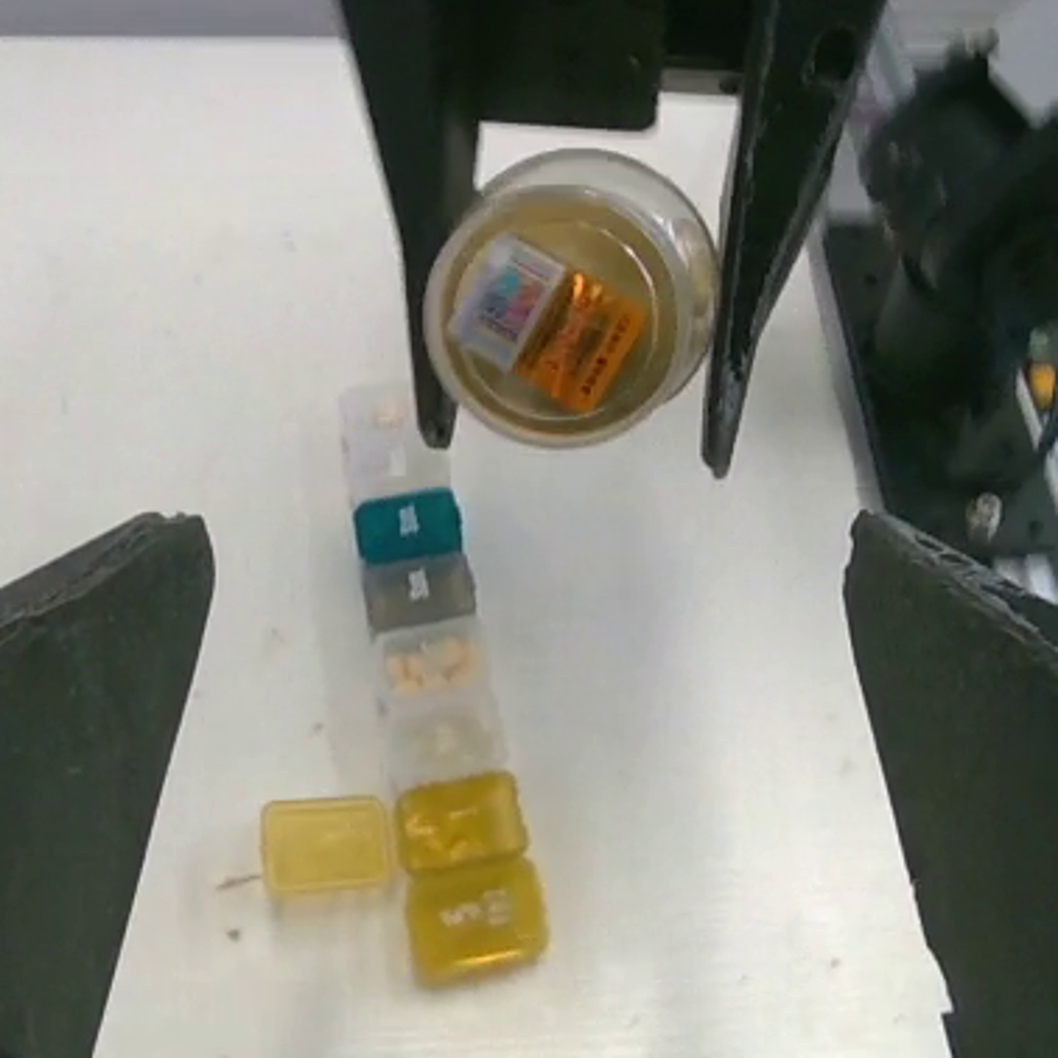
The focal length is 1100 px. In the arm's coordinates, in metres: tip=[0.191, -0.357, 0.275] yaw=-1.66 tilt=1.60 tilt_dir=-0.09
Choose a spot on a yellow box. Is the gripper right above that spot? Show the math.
Yellow box: at (477, 922)
Where the gripper would land: (521, 1007)
Offset right in the image ≈ -0.014 m
Offset up in the image ≈ 0.018 m
Image right, in the arm's axes = (cos(yaw), sin(yaw)) = (cos(-1.66), sin(-1.66)) = (-0.089, -0.996)
Image up, in the arm's axes = (-sin(yaw), cos(yaw)) = (0.996, -0.089)
Move = offset right * image right + offset up * image up = -0.014 * (-0.089, -0.996) + 0.018 * (0.996, -0.089) = (0.019, 0.012) m
Target = tip + move = (0.191, -0.357) + (0.019, 0.012) = (0.210, -0.345) m
Length of the move = sqrt(0.019^2 + 0.012^2) = 0.022 m
Lined up (within 0.02 m)? 0.022 >= 0.02, so no
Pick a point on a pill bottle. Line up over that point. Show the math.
Pill bottle: at (569, 298)
Where the gripper would land: (521, 1007)
Offset right in the image ≈ 0.007 m
Offset up in the image ≈ 0.034 m
Image right, in the arm's axes = (cos(yaw), sin(yaw)) = (cos(-1.66), sin(-1.66)) = (-0.089, -0.996)
Image up, in the arm's axes = (-sin(yaw), cos(yaw)) = (0.996, -0.089)
Move = offset right * image right + offset up * image up = 0.007 * (-0.089, -0.996) + 0.034 * (0.996, -0.089) = (0.033, -0.010) m
Target = tip + move = (0.191, -0.357) + (0.033, -0.010) = (0.224, -0.367) m
Length of the move = sqrt(0.033^2 + (-0.010)^2) = 0.034 m
Already lined up (within 0.02 m)? 0.034 >= 0.02, so no
